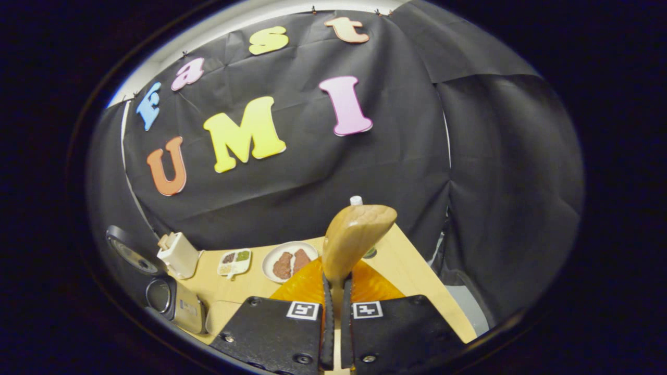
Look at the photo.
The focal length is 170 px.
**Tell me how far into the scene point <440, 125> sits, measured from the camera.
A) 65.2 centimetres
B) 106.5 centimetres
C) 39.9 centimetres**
A) 65.2 centimetres

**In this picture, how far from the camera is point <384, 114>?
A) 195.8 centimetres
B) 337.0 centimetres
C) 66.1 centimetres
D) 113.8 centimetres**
C) 66.1 centimetres

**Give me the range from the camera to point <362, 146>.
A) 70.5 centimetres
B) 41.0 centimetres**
A) 70.5 centimetres

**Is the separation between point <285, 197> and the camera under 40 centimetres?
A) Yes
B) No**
B) No

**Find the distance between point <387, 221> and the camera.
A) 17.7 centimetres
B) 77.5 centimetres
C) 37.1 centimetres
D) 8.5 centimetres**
D) 8.5 centimetres

